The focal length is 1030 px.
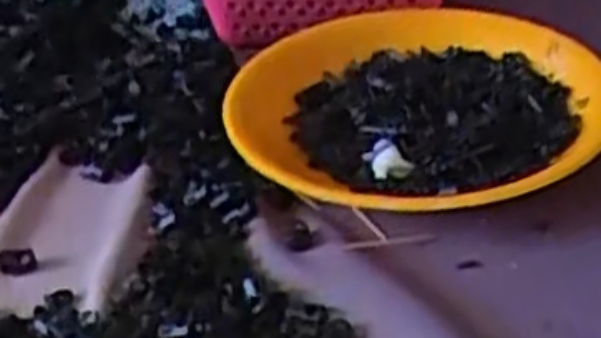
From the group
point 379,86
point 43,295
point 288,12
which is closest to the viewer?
point 43,295

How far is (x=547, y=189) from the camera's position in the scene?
57.6cm

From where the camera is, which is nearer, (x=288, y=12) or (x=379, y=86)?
(x=379, y=86)

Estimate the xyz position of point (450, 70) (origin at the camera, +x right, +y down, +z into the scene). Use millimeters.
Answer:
(104, -68, 718)

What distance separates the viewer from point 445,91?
69.8cm

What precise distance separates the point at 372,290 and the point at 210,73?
0.787 feet

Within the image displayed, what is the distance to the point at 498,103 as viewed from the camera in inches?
26.54

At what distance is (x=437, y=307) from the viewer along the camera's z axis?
0.548 metres

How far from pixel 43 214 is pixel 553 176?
303 millimetres

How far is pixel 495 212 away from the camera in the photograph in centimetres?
58.5

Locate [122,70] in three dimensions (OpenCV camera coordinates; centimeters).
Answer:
(-12.3, -6.8, 75.2)

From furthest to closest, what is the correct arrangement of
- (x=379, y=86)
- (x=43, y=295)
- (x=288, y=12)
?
(x=288, y=12), (x=379, y=86), (x=43, y=295)

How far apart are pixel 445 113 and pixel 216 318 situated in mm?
224

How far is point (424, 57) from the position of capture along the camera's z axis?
737 millimetres

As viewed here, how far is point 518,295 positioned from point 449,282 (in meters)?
0.040

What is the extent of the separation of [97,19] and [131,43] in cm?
3.8

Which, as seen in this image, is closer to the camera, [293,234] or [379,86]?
[293,234]

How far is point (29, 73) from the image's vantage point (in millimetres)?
739

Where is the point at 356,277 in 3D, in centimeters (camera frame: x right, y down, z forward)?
(3.0, 6.0, 56.5)

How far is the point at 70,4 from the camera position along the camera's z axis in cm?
82.6

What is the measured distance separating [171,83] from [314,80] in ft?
0.315

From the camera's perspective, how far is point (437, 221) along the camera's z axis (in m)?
0.585
